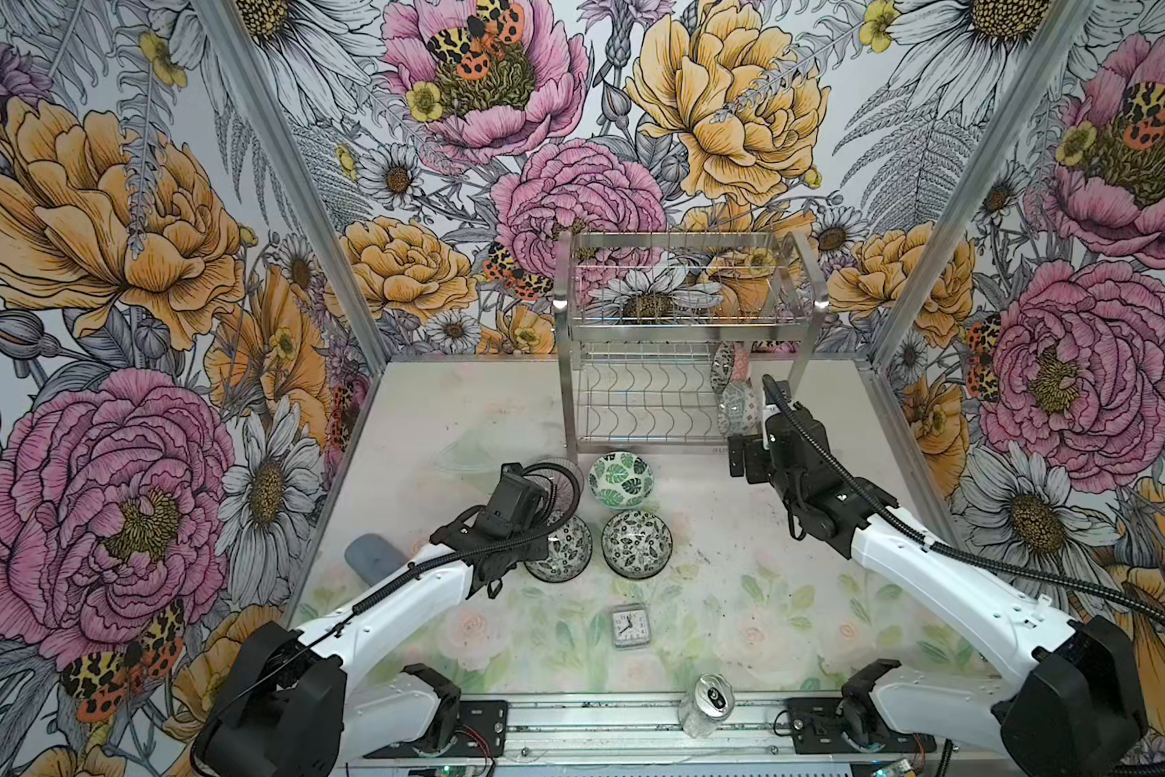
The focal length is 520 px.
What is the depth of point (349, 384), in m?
1.129
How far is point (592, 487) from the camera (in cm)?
95.3
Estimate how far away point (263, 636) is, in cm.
43.3
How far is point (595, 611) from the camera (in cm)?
86.2
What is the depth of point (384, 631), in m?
0.479
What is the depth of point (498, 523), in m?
0.665
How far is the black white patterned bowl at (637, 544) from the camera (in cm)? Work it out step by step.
Edge pixels: (637, 509), (637, 579)
Actual size ≈ 11.4 cm
Apparent size = 579 - 509 = 70 px
Depth = focal length * actual size / apparent size = 520 * 11.4 / 70 = 84.7 cm
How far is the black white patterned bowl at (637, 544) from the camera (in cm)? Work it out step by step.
Edge pixels: (601, 544), (673, 544)
Actual size ≈ 12.1 cm
Apparent size = 673 - 601 = 72 px
Depth = focal length * actual size / apparent size = 520 * 12.1 / 72 = 87.4 cm
